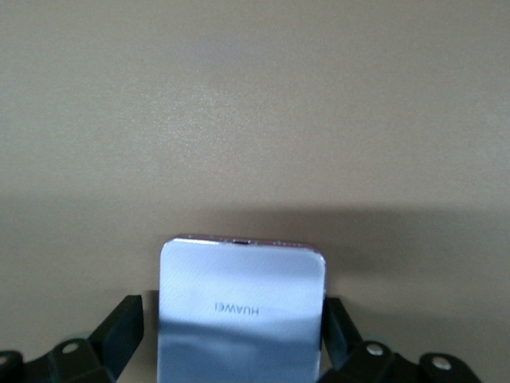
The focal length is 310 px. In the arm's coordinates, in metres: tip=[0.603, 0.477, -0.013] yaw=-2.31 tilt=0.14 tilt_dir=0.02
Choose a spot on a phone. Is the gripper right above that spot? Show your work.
Phone: at (240, 312)
Going straight down, the gripper lands at: (236, 305)
Offset right in the image: about 0.007 m
Offset up in the image: about 0.007 m (as if seen from straight overhead; perspective puts the point's pixel below the landing spot)
Image right, in the arm's axes = (cos(yaw), sin(yaw)) = (cos(-2.31), sin(-2.31)) = (-0.674, -0.739)
Image up, in the arm's axes = (-sin(yaw), cos(yaw)) = (0.739, -0.674)
Move = offset right * image right + offset up * image up = 0.007 * (-0.674, -0.739) + 0.007 * (0.739, -0.674) = (0.000, -0.010) m
Goal = tip + move = (0.603, 0.477) + (0.000, -0.010) = (0.603, 0.467) m
Length of the move = sqrt(0.000^2 + (-0.010)^2) = 0.010 m
Lined up (within 0.02 m)? 0.010 < 0.02, so yes
